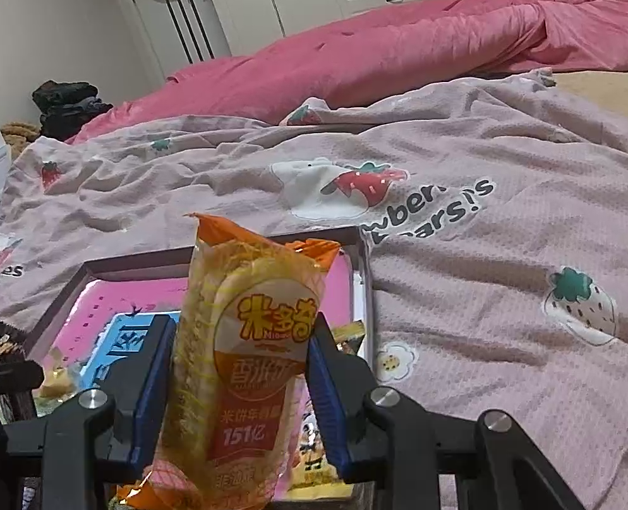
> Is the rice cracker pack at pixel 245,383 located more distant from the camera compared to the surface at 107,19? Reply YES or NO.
NO
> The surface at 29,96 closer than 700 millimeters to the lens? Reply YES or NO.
NO
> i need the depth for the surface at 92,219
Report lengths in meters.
Approx. 0.488 meters
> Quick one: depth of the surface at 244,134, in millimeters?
Approx. 634 millimeters
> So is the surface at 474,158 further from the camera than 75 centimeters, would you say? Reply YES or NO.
NO
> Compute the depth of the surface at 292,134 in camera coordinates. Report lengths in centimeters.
Approx. 56.3 centimeters
